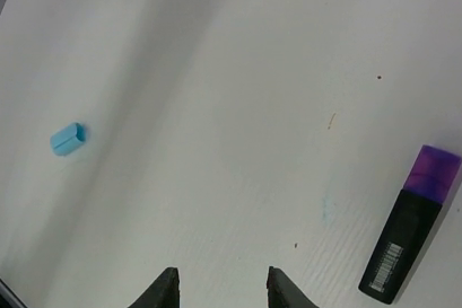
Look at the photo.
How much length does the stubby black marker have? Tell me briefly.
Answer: About 104 mm, I think.
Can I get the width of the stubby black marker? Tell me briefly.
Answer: About 25 mm across.
